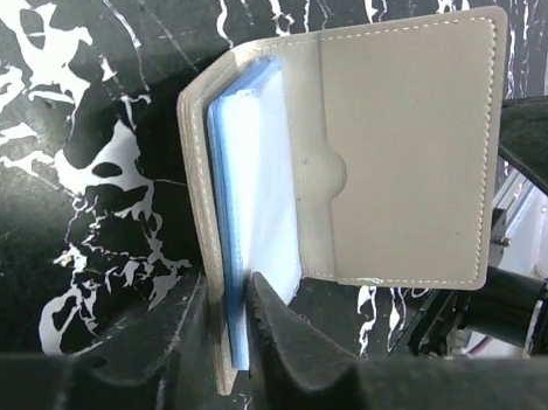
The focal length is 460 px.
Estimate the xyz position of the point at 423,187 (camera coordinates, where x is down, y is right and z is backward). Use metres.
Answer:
(-0.006, 0.053, -0.170)

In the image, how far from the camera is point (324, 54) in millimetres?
160

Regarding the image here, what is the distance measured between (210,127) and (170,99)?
0.132 ft

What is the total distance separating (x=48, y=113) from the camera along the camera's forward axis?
4.65 inches

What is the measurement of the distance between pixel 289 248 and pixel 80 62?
100 mm

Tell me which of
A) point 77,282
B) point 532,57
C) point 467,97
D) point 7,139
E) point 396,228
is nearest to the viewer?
point 7,139

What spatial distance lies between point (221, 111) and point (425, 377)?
0.297ft

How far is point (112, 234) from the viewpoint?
5.53 inches

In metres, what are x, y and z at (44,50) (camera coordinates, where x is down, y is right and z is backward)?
(-0.040, -0.059, -0.114)

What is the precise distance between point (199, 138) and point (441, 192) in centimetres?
9.6

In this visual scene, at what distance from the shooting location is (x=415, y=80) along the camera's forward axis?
0.156m

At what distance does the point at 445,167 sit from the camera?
0.165 meters

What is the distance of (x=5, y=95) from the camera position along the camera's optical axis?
109 millimetres

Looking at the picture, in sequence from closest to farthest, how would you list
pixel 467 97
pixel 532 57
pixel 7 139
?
1. pixel 7 139
2. pixel 467 97
3. pixel 532 57

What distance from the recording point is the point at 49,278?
0.415 ft

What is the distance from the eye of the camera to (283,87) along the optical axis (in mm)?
167

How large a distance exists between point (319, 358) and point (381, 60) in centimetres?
10.9

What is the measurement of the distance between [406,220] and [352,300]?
11.4cm

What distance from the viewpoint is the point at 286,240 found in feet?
0.579

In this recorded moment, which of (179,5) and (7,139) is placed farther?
(179,5)

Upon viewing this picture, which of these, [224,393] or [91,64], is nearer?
[91,64]

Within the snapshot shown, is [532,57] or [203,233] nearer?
[203,233]

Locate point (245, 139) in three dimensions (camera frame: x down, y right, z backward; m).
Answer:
(-0.018, -0.008, -0.127)
